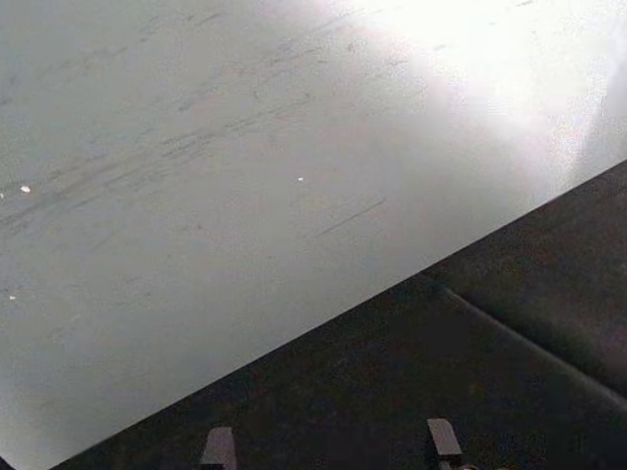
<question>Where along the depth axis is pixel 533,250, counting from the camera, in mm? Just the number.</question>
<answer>410</answer>
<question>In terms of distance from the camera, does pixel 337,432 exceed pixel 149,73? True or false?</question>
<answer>false</answer>
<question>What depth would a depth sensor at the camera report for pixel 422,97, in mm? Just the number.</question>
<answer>727</answer>
